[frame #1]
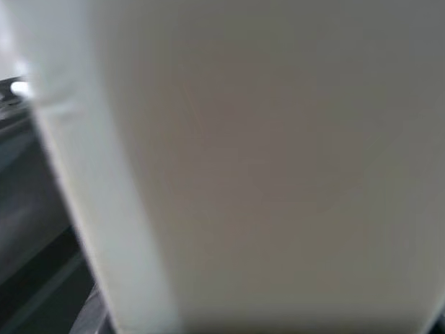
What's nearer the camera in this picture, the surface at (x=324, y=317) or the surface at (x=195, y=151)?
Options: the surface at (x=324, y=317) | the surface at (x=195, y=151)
the surface at (x=195, y=151)
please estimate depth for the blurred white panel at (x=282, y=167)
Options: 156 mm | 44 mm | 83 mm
44 mm
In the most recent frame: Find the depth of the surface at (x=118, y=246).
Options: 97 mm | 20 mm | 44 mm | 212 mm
44 mm
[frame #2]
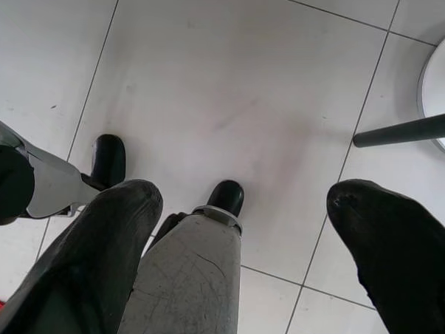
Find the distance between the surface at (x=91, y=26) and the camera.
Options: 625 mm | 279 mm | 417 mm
625 mm
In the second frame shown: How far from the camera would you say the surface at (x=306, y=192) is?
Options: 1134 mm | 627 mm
627 mm
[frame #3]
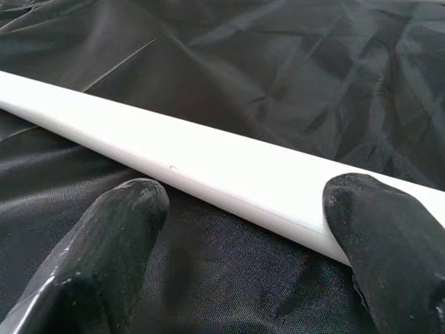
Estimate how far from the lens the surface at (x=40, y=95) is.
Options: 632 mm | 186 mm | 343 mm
186 mm
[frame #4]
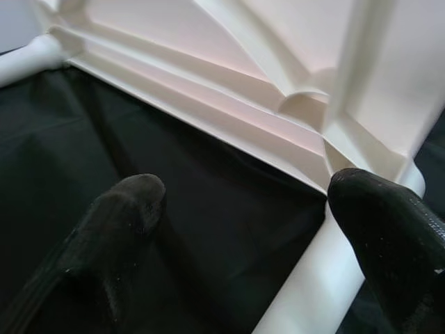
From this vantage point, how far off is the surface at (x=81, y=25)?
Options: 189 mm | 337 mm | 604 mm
337 mm
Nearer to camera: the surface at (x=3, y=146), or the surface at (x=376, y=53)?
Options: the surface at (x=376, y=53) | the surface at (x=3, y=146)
the surface at (x=376, y=53)
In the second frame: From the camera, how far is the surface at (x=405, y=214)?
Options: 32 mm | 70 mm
70 mm
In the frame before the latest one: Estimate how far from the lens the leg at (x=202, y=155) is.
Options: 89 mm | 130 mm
130 mm
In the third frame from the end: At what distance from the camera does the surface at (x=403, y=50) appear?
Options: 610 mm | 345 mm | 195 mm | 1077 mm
610 mm
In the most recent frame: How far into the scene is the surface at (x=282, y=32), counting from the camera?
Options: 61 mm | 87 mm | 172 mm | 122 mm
172 mm
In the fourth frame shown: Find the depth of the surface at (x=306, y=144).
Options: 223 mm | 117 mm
223 mm
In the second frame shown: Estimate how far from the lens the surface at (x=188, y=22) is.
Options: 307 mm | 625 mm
625 mm
